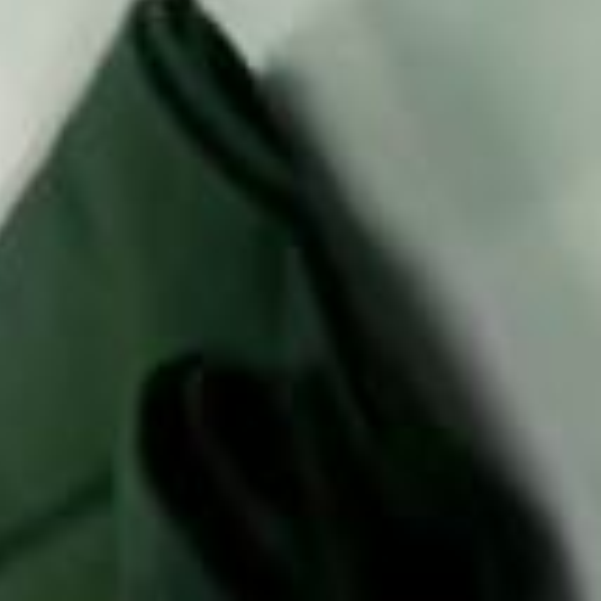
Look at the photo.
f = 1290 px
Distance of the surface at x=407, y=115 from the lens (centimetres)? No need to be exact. ~15 cm
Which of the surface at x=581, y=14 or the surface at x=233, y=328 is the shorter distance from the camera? The surface at x=581, y=14
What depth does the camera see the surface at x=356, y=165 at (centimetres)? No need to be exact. ~15 cm
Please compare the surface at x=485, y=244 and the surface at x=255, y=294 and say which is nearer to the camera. The surface at x=485, y=244
